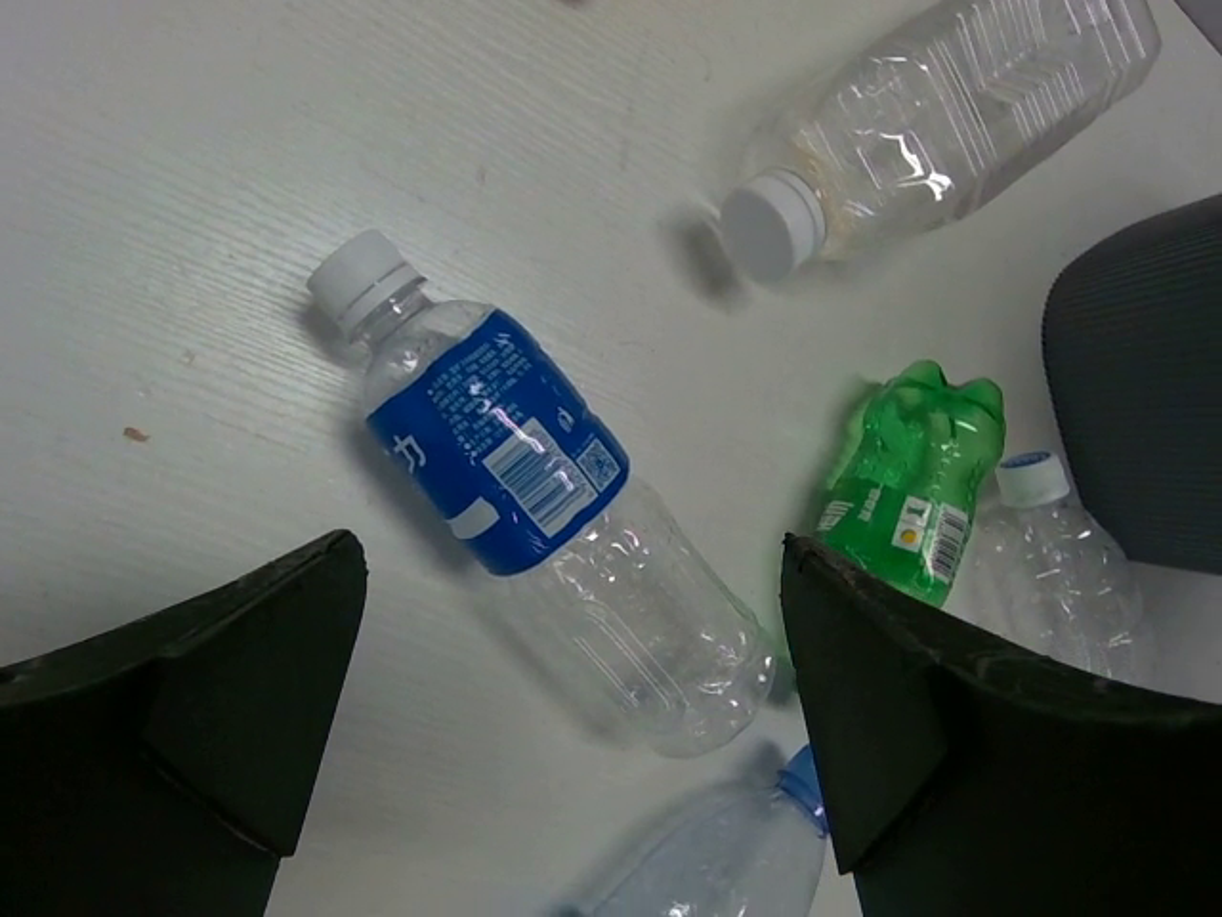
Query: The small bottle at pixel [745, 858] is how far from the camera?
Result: The small bottle at pixel [745, 858] sits about 337 millimetres away.
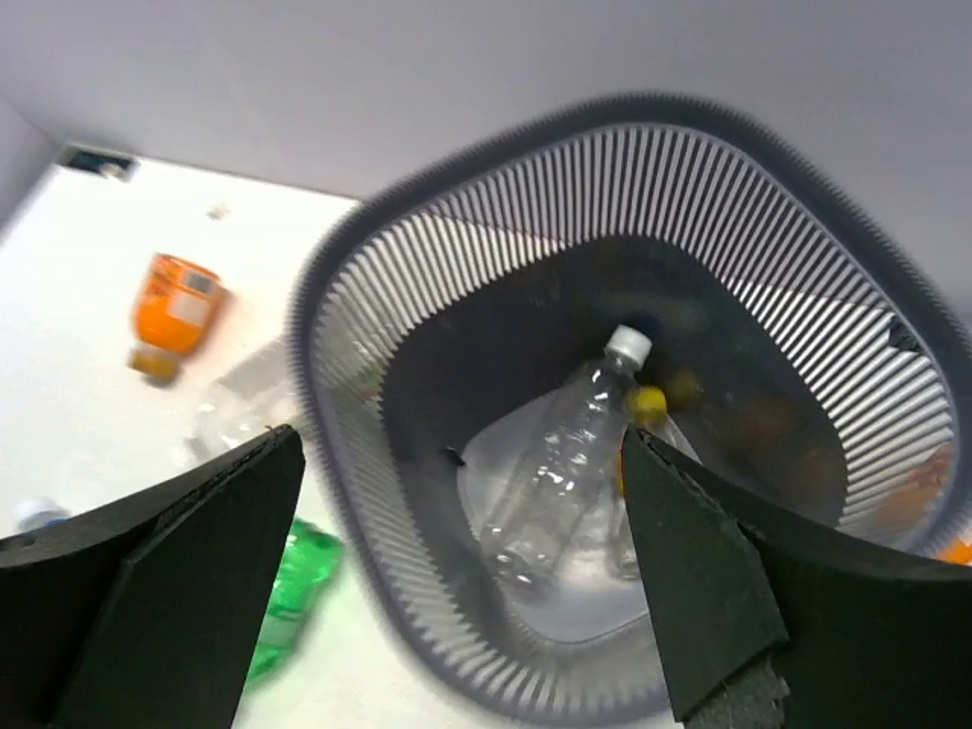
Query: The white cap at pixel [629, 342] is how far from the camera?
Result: The white cap at pixel [629, 342] sits about 444 millimetres away.
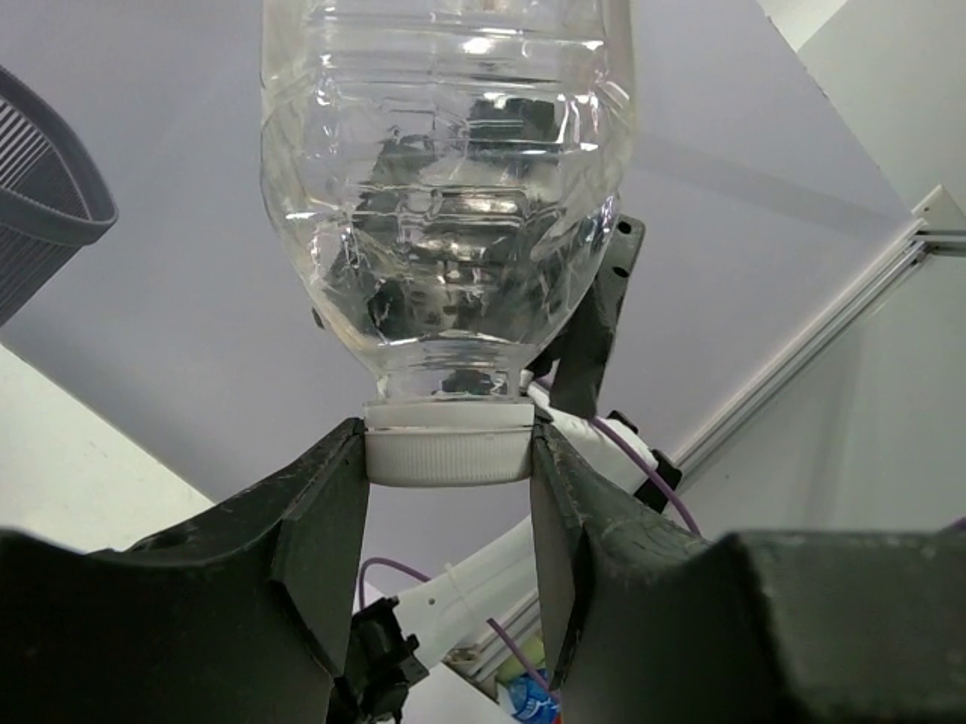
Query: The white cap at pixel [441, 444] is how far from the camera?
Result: The white cap at pixel [441, 444] sits about 126 millimetres away.
